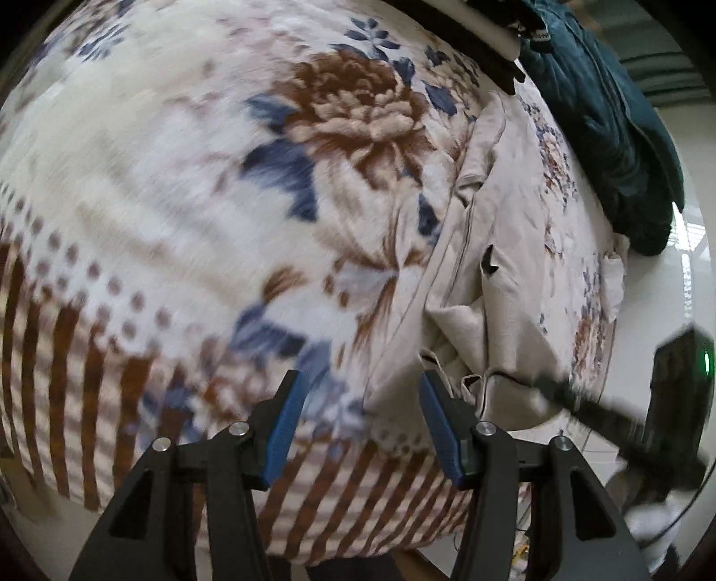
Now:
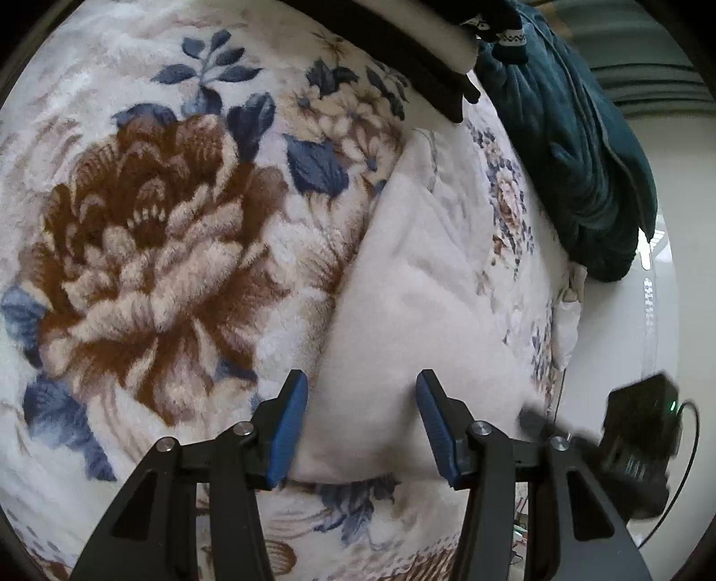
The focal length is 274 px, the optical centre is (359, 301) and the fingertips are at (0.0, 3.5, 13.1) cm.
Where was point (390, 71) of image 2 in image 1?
[466, 57]
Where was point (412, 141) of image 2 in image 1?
[489, 99]
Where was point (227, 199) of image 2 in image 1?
[402, 99]
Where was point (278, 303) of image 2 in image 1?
[432, 152]
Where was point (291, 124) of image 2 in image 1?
[424, 76]
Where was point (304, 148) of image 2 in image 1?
[432, 89]
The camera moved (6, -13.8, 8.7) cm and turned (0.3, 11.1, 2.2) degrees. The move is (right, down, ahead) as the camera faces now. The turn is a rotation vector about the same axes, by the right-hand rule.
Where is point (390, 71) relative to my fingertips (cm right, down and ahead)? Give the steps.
In image 1: (466, 57)
Lens distortion: too large to triangulate
Depth by eye ≈ 19.5 cm
Right of the camera ≈ 3.0 cm
Down from the camera ≈ -22.4 cm
Offset = (right, down, depth) - fingertips = (3.0, -22.4, 19.5) - (0.0, 3.5, 13.1) = (3.0, -25.9, 6.4) cm
Would the fingertips close on that exact spot? no
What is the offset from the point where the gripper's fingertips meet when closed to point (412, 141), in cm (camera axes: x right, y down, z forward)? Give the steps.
In image 1: (489, 99)
Lens distortion: too large to triangulate
Depth by eye ≈ 19.1 cm
Right of the camera ≈ 4.3 cm
Down from the camera ≈ -12.9 cm
Offset = (right, down, depth) - fingertips = (4.3, -12.9, 19.1) - (0.0, 3.5, 13.1) = (4.3, -16.4, 6.0) cm
Would the fingertips close on that exact spot? no
